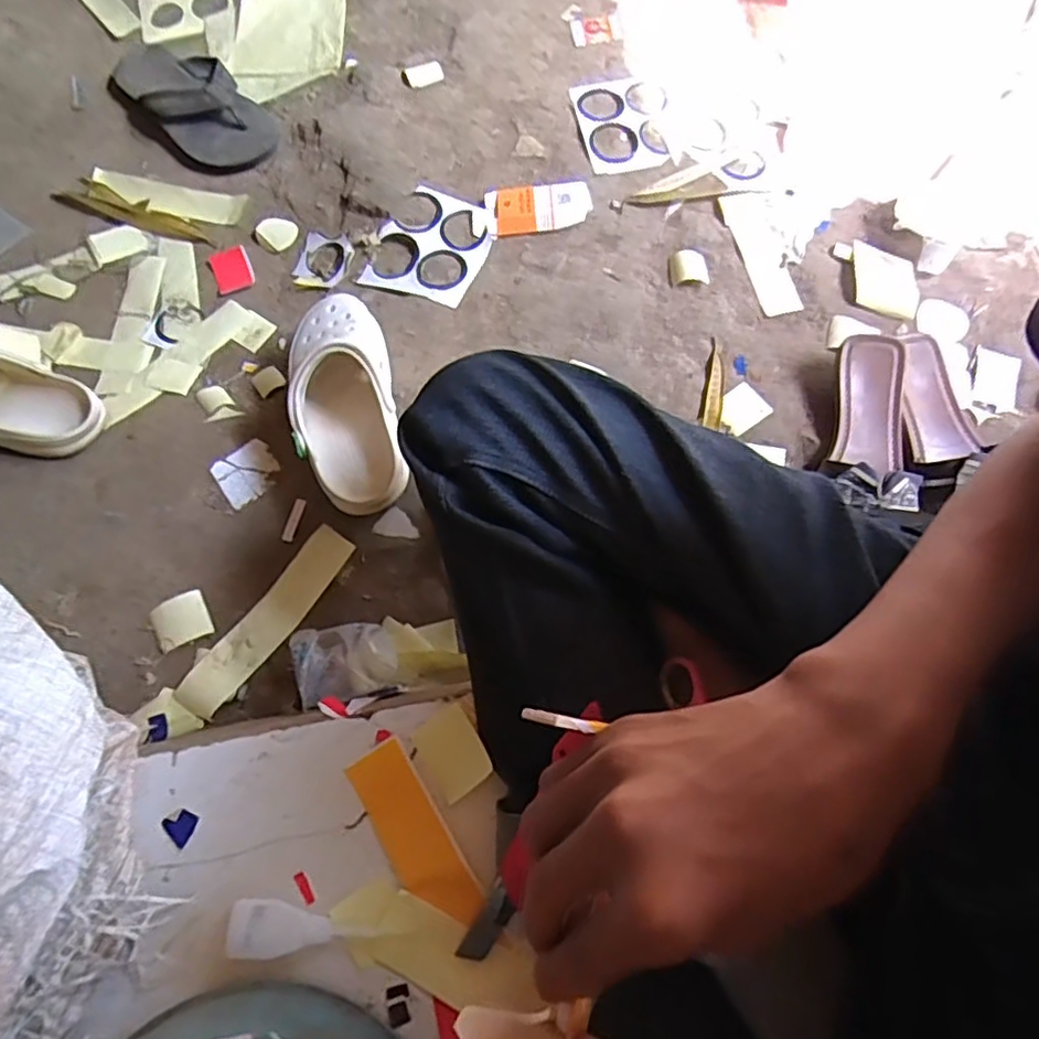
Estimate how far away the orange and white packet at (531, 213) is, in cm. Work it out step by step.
Edges: (485, 210), (591, 197)
Real size ≈ 12.4 cm
Size in the image = √((591 - 485)² + (210 - 197)²) = 107 px
Focal length ≈ 670 px
Depth = focal length · real size / size in the image = 670 · 12.4 / 107 = 77.6 cm
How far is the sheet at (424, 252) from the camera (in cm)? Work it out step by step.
Edges: (377, 230), (485, 263)
Real size ≈ 12.9 cm
Size in the image = √((485 - 377)² + (263 - 230)²) = 113 px
Depth = focal length · real size / size in the image = 670 · 12.9 / 113 = 76.5 cm
